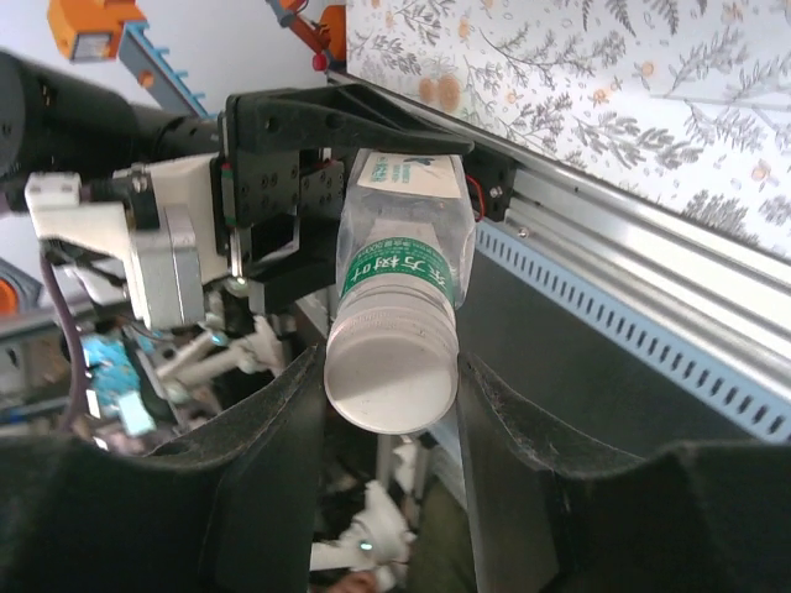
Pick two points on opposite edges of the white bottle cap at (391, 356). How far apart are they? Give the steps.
Actual size ≈ 4.2 cm
Endpoints: (391, 294), (391, 433)
Apparent size = 433 − 294 = 139 px
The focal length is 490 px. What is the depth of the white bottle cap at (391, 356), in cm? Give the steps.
Distance = focal length × actual size / apparent size = 490 × 4.2 / 139 = 14.8 cm
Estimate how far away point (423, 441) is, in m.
0.82
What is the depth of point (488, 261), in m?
0.56
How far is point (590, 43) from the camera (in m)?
0.38
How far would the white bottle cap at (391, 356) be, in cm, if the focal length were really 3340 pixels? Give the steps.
Distance = focal length × actual size / apparent size = 3340 × 4.2 / 139 = 100.9 cm
